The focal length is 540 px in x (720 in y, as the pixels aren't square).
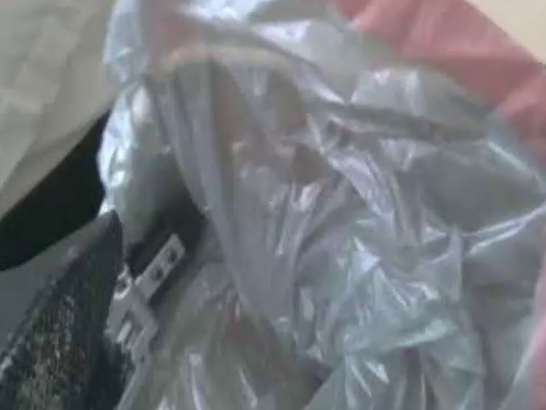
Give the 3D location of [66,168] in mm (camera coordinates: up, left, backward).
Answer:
(21, 166, -434)

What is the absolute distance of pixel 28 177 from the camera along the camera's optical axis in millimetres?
403

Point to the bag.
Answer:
[318, 312]

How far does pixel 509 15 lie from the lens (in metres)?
0.390

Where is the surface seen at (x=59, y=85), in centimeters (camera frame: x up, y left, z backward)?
(6.6, 15.7, -39.8)

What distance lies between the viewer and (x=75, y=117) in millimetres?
418

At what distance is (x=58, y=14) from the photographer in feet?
1.239

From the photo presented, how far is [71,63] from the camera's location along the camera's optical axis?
40.2cm

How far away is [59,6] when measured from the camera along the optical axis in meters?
0.377

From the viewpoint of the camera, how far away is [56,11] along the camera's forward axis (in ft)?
1.235

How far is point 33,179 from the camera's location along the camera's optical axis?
408mm
